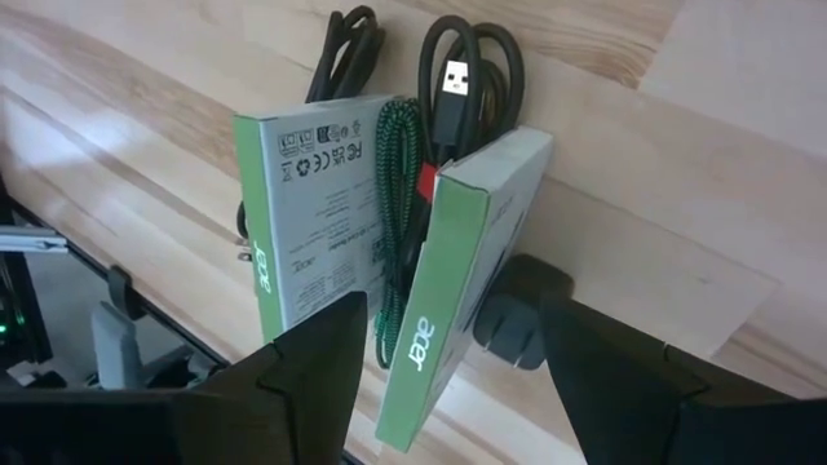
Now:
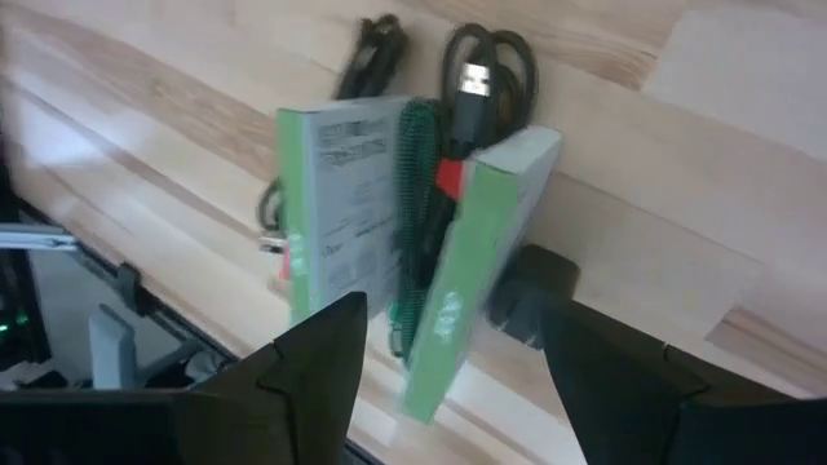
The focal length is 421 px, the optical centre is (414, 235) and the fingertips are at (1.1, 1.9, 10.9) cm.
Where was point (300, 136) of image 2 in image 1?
[258, 144]
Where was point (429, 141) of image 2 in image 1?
[409, 145]
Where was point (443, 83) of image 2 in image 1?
[423, 81]
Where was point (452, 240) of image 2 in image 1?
[423, 259]
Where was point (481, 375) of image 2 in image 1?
[471, 388]
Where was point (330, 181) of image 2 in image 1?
[296, 192]
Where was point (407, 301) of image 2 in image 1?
[392, 312]
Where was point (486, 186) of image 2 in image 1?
[454, 203]
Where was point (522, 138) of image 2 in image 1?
[506, 143]
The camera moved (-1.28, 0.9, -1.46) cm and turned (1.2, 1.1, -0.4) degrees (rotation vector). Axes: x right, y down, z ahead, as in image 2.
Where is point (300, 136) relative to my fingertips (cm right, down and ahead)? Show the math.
In image 1: (258, 144)
Lens distortion: small
With the camera's turn undone = (258, 144) rotated by (-1.2, -1.1, 0.4) degrees = (250, 151)
Disparity in x = 250 - 300 = -50 px
Pixels from centre = 250 - 414 = -164 px
Depth = (focal length · move right - pixels from centre · move ahead) / disparity = (421 · (-1.28) - (-164) · (-1.46)) / (-50) = (-538.88 - 239.44) / (-50) = -778.32 / (-50) = 15.6 cm
Right of the camera = (x - centre x) · depth / focal length = (300 - 414) · 15.6 / 421 = -4.2 cm
Down from the camera = (y - centre y) · depth / focal length = (136 - 235) · 15.6 / 421 = -3.7 cm
From the fingertips = (right, down, depth) - fingertips = (-4.2, -3.7, 15.6) - (1.1, 1.9, 10.9) = (-5.3, -5.6, 4.7) cm
Between the fingers? no
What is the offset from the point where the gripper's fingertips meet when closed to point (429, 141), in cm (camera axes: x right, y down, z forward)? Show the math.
In image 1: (409, 145)
Lens distortion: small
With the camera's turn undone = (409, 145) rotated by (-1.2, -1.1, 0.4) degrees = (402, 154)
Disparity in x = 402 - 429 = -27 px
Pixels from centre = 402 - 414 = -12 px
Depth = (focal length · move right - pixels from centre · move ahead) / disparity = (421 · (-1.28) - (-12) · (-1.46)) / (-27) = (-538.88 - 17.52) / (-27) = -556.4 / (-27) = 20.6 cm
Right of the camera = (x - centre x) · depth / focal length = (429 - 414) · 20.6 / 421 = 0.7 cm
Down from the camera = (y - centre y) · depth / focal length = (141 - 235) · 20.6 / 421 = -4.6 cm
From the fingertips = (right, down, depth) - fingertips = (0.7, -4.6, 20.6) - (1.1, 1.9, 10.9) = (-0.4, -6.5, 9.7) cm
Between the fingers? no
